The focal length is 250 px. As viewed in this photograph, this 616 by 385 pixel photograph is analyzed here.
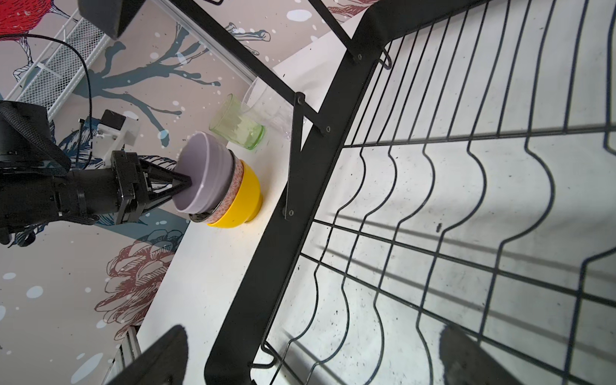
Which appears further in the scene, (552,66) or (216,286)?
(216,286)

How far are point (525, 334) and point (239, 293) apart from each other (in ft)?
0.693

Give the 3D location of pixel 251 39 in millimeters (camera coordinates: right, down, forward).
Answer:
(-156, -395, 704)

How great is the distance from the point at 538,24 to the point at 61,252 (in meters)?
0.842

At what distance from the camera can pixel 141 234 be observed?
65.3 cm

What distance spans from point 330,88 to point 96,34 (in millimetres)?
554

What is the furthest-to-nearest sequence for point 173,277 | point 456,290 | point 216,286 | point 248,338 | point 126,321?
point 126,321, point 173,277, point 216,286, point 248,338, point 456,290

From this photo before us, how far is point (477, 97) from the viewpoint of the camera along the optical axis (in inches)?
8.24

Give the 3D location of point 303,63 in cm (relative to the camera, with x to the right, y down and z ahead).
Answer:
(-1.0, -27.1, 57.1)

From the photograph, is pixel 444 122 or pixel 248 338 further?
pixel 248 338

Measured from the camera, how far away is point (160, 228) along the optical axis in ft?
2.224

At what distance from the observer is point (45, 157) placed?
29.8 cm

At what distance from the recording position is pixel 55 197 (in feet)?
0.983

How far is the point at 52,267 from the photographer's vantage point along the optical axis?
0.554m

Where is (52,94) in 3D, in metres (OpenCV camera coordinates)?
(-0.494, -0.177, 0.504)

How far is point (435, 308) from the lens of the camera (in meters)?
0.177

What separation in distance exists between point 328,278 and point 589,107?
227 millimetres

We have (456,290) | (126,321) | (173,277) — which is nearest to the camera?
(456,290)

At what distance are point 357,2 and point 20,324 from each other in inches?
35.91

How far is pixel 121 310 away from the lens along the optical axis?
24.91 inches

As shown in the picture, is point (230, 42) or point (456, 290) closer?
point (456, 290)

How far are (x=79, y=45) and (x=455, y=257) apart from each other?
2.372ft

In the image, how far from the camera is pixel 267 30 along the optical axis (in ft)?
2.160
